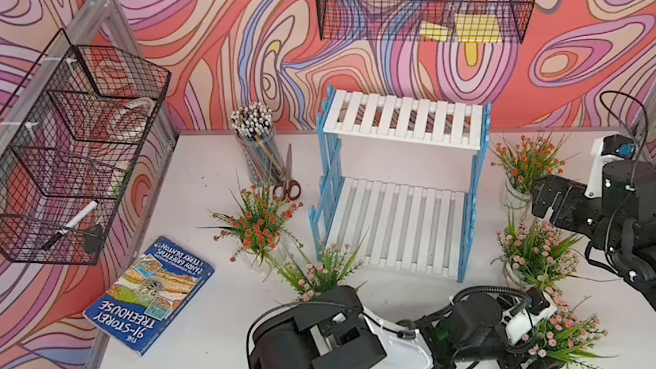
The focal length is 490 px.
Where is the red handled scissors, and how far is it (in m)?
(290, 189), 1.111 m
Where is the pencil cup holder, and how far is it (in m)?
(251, 122), 0.986 m
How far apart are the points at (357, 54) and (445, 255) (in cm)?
48.5
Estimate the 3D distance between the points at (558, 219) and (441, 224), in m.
0.36
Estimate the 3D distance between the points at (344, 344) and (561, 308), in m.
0.38
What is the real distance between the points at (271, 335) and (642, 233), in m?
0.43
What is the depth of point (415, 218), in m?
1.05
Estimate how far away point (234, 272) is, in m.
0.98
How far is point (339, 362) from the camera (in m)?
0.51
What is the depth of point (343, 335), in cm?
56.0
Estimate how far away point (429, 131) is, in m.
0.85
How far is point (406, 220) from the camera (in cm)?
104.0
